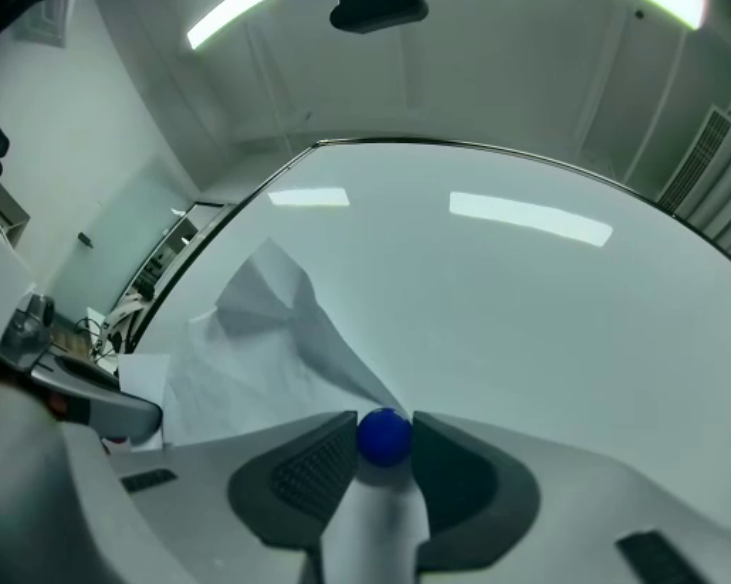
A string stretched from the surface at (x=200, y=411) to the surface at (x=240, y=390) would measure 40 millimeters.
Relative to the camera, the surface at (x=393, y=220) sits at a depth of 191 millimeters.
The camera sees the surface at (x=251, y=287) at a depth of 135 millimeters.
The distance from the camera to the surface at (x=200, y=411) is 121 millimeters.
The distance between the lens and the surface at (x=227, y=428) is 112 millimeters.
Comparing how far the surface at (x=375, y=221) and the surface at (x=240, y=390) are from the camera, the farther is the surface at (x=375, y=221).
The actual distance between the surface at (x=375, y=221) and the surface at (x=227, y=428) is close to 200 millimeters.
